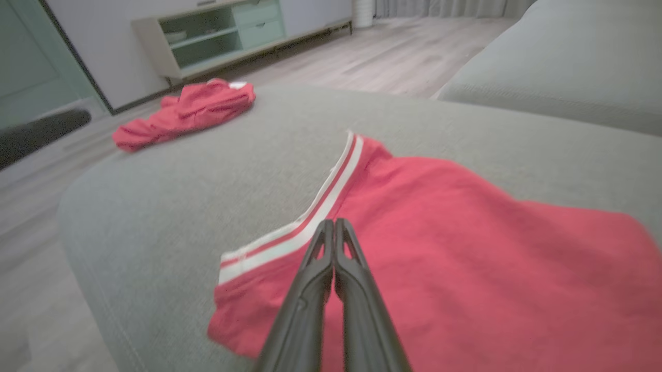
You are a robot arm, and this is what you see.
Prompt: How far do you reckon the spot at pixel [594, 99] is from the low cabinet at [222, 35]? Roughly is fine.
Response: approximately 232 cm

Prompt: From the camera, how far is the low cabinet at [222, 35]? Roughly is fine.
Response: approximately 195 cm

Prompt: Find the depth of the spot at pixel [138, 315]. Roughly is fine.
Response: approximately 20 cm

